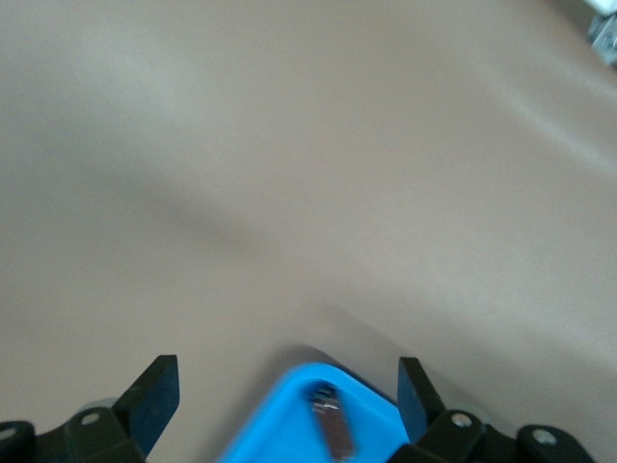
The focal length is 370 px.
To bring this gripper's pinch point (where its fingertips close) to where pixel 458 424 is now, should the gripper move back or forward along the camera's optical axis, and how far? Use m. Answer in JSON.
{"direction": "back", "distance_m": 0.063}

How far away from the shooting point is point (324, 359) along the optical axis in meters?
0.350

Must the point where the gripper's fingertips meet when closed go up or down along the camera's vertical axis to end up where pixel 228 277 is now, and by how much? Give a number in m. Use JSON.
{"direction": "up", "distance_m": 0.024}

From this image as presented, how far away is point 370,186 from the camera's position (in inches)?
13.31

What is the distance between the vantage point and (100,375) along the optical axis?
1.122 ft

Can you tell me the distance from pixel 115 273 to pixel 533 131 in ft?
1.318

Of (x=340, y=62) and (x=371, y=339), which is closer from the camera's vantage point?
(x=340, y=62)

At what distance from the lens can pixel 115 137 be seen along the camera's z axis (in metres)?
0.325

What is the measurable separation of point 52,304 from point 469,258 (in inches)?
15.12

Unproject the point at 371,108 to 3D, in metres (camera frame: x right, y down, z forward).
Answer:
(0.053, -0.113, 0.332)

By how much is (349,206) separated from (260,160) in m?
0.089

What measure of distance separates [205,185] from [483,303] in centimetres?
27.9

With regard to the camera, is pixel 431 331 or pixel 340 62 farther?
pixel 431 331

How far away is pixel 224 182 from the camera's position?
332mm

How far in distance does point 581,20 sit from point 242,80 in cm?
30.5

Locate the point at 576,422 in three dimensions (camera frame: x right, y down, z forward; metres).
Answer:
(0.262, 0.185, 0.366)

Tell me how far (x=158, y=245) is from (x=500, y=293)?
0.320 metres

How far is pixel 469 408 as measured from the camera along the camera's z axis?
0.360m

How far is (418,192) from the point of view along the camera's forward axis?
0.340 metres

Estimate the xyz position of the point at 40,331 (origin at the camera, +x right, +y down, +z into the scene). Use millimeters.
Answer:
(-246, 87, 336)

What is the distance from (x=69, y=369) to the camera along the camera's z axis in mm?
340

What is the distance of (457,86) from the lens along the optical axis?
333 mm

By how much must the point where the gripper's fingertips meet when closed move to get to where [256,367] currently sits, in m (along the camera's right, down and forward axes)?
(-0.041, 0.061, 0.184)

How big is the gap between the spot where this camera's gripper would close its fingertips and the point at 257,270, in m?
0.183
